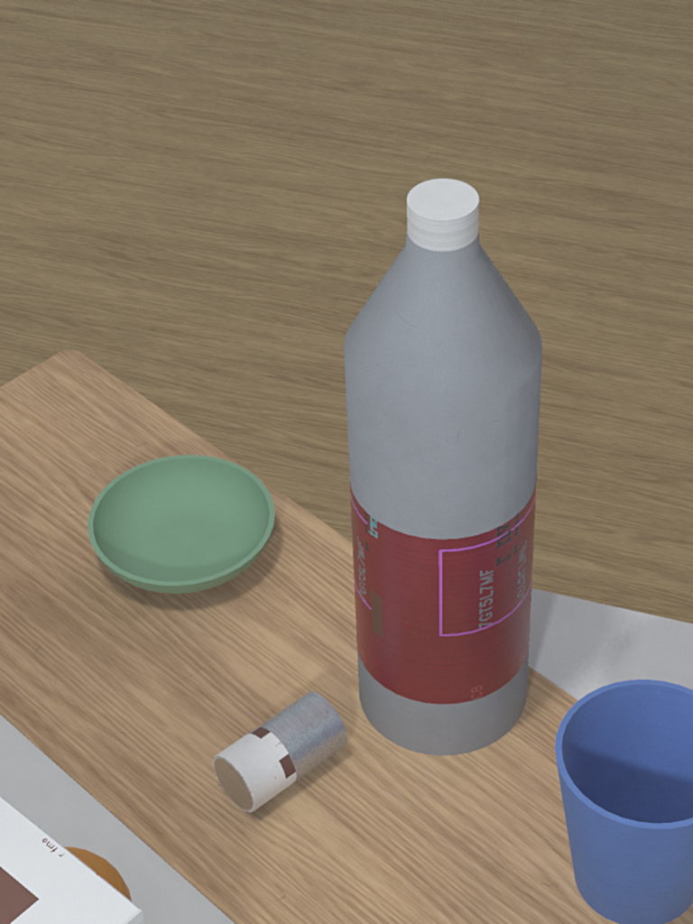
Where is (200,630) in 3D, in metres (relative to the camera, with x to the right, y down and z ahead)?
(-0.079, 0.091, 1.063)

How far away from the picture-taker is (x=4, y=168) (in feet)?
8.945

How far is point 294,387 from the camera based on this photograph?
2.359m

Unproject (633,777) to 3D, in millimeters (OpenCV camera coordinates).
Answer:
(137, 151, 937)

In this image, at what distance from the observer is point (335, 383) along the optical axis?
2363 mm

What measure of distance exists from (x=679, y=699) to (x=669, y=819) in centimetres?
7.5

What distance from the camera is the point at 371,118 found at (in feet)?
9.148

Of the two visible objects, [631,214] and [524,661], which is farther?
[631,214]

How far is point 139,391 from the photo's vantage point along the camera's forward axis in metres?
2.364

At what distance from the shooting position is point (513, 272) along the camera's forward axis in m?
2.513

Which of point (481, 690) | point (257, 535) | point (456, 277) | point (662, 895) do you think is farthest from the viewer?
point (257, 535)

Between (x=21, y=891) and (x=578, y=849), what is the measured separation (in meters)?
0.298

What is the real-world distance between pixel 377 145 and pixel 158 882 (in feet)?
6.266

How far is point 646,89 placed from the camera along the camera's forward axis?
2.820 m

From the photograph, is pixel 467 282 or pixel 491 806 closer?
pixel 467 282

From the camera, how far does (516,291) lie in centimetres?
248.4

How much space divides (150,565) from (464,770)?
22.3 cm
